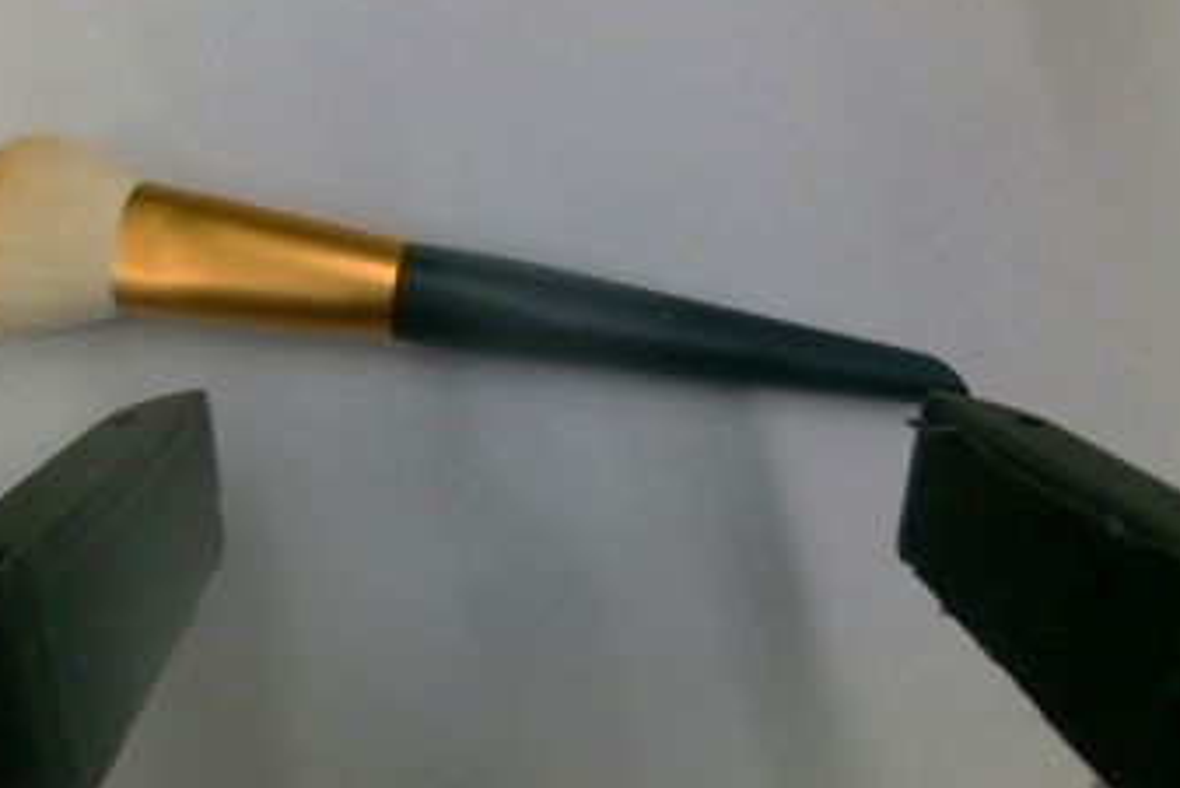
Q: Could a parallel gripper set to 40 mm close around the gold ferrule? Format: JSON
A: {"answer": true}
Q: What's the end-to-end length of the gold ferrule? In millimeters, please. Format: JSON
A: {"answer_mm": 45}
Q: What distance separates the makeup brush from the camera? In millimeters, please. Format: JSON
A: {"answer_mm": 120}
